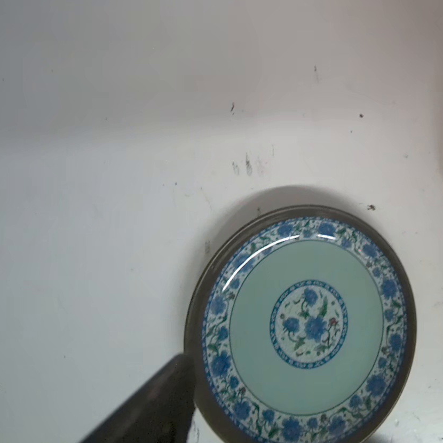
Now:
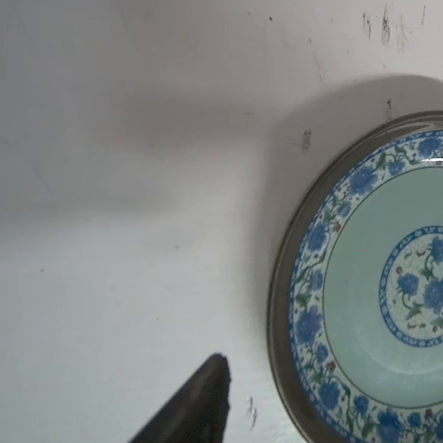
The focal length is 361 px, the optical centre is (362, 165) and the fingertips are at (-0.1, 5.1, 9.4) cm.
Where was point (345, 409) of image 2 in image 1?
[255, 419]
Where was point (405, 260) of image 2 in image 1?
[286, 308]
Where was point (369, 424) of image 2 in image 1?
[275, 428]
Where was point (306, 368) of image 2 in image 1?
[221, 392]
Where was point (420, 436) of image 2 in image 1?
[316, 434]
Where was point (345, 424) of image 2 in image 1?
[254, 429]
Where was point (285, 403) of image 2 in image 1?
[206, 418]
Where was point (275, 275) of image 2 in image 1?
[187, 333]
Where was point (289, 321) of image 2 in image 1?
[204, 362]
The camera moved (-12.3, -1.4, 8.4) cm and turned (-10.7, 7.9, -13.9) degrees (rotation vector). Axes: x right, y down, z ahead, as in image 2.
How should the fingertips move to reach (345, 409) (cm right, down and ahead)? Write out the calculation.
Match in image 1: (255, 419)
Lens distortion: small
Corrected for the turn = (255, 419) rotated by (10.7, -7.9, 13.9) degrees = (163, 305)
Shift in x = 163 - 345 = -182 px
Pixels from centre = 163 - 362 = -199 px
Depth = (focal length * move right - pixels from centre * move ahead) / shift = (361 * (-12.3) - (-199) * 8.4) / (-182) = (-4440.3 - (-1671.6)) / (-182) = -2768.7 / (-182) = 15.2 cm
Right of the camera: about -0.8 cm
Down from the camera: about 9.6 cm
From the fingertips = (right, down, depth) - fingertips = (-0.8, 9.6, 15.2) - (-0.1, 5.1, 9.4) = (-0.7, 4.5, 5.8) cm
Would closing now pinch that exact spot? no
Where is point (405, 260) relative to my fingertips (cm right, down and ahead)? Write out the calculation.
Match in image 1: (286, 308)
Lens distortion: small
Corrected for the turn = (286, 308) rotated by (10.7, -7.9, 13.9) degrees = (213, 212)
Shift in x = 213 - 405 = -192 px
Pixels from centre = 213 - 362 = -149 px
Depth = (focal length * move right - pixels from centre * move ahead) / shift = (361 * (-12.3) - (-149) * 8.4) / (-192) = (-4440.3 - (-1251.6)) / (-192) = -3188.7 / (-192) = 16.6 cm
Right of the camera: about 2.0 cm
Down from the camera: about 4.1 cm
From the fingertips = (right, down, depth) - fingertips = (2.0, 4.1, 16.6) - (-0.1, 5.1, 9.4) = (2.1, -1.0, 7.2) cm
Would closing now pinch that exact spot? no
